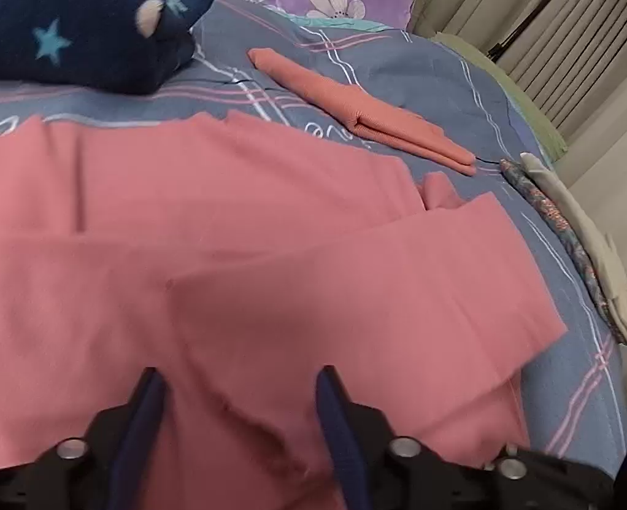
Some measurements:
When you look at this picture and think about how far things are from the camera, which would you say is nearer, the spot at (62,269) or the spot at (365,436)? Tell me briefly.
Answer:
the spot at (365,436)
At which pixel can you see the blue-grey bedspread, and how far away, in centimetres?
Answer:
(430,59), 68 cm
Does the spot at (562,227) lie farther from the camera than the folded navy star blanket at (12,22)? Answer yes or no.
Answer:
Yes.
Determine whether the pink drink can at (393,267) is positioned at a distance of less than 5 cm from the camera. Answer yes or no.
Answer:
I can't spot any pink drink can.
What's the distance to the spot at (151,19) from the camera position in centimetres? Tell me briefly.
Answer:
The camera is 16 cm from the spot at (151,19).
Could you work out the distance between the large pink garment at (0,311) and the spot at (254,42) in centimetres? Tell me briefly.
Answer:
Approximately 51 cm.
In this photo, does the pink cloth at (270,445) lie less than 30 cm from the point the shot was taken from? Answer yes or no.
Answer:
Yes.
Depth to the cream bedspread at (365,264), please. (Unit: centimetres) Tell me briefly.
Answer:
I can't see the cream bedspread here.
